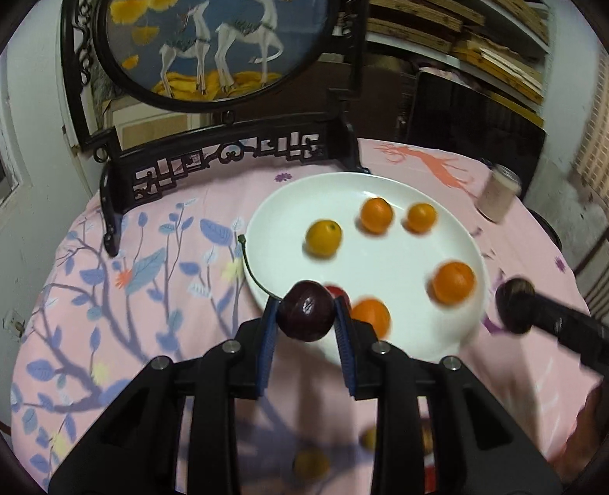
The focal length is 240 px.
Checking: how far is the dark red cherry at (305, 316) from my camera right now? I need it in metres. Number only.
0.102

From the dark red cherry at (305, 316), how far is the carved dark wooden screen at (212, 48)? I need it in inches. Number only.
11.5

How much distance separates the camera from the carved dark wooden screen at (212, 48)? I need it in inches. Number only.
7.4

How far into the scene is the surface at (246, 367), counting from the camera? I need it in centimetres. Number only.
7.2

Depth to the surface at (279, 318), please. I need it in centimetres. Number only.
10.6

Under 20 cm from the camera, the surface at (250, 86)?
no

